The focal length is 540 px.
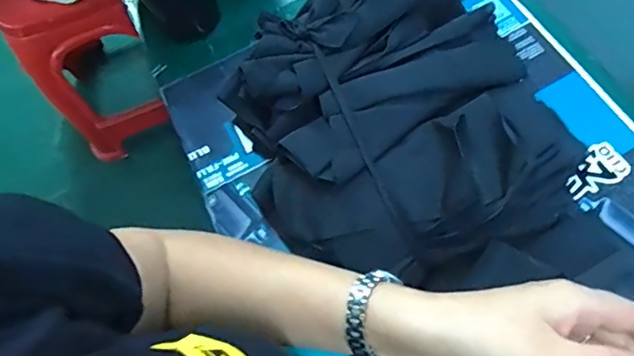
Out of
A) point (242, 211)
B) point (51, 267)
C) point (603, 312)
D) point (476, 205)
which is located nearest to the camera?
point (51, 267)

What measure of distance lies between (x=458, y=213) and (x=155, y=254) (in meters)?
0.215

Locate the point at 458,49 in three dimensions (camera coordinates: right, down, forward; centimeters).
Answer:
(12.2, -11.0, 43.9)

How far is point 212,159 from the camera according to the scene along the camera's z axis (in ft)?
1.748

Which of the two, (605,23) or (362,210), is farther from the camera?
(605,23)

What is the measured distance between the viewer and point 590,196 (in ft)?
1.472

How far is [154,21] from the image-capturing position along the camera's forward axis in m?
0.592

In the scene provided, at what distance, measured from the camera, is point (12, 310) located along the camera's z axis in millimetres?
234

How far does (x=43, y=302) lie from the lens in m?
0.250

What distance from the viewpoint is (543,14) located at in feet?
1.742

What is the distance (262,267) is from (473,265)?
16.2 centimetres

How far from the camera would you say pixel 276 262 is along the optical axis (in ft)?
1.247

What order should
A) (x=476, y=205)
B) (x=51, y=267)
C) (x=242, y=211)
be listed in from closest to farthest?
(x=51, y=267) → (x=476, y=205) → (x=242, y=211)

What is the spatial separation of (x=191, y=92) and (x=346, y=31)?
7.34 inches

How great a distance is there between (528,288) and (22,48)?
1050 millimetres

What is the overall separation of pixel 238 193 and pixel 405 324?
235mm

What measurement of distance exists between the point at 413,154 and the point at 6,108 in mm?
1297

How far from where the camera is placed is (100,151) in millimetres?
1320

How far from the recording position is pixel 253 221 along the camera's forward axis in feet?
1.638

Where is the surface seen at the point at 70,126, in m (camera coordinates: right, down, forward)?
(-0.566, -0.126, 1.320)

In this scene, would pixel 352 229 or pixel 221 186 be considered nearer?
pixel 352 229

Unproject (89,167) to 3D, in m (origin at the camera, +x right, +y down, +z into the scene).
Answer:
(-0.551, -0.034, 1.399)

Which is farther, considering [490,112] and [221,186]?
[221,186]
